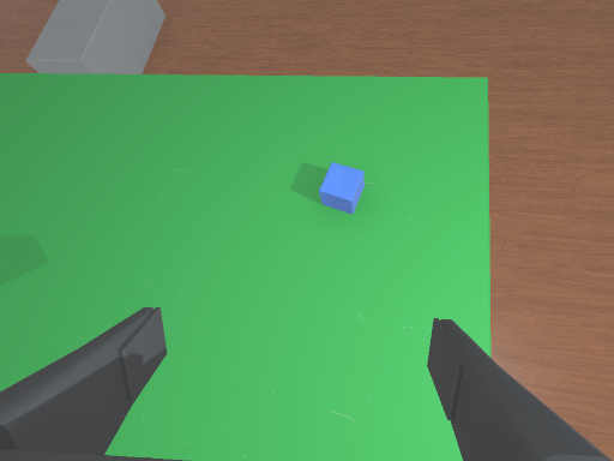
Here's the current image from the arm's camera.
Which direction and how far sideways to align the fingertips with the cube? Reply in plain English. Probably 2.3 cm right.
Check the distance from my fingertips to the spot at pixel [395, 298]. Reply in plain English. The spot at pixel [395, 298] is 25.6 cm away.
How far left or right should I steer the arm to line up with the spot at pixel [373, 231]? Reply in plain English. Maybe 5.8 cm right.
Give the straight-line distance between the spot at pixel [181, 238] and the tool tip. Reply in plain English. Distance is 33.2 cm.
